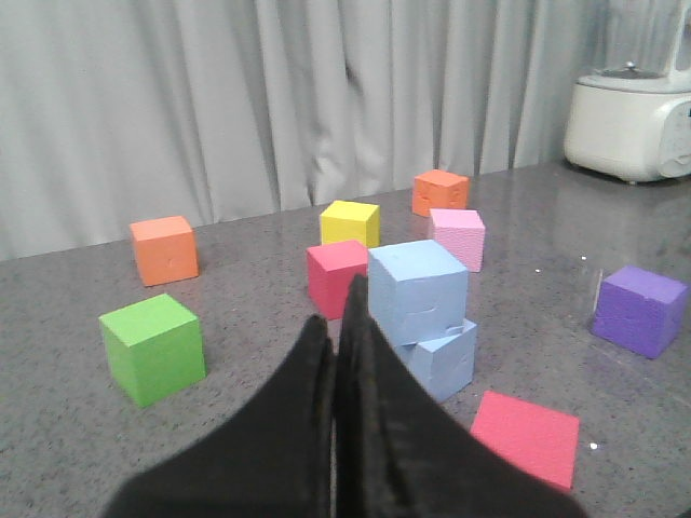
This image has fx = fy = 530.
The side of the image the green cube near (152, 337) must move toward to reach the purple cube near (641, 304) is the right.
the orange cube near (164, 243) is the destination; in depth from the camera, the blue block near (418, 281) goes farther
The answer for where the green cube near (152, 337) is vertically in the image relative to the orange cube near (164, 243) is down.
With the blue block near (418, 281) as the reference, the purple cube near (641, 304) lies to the right in the picture.
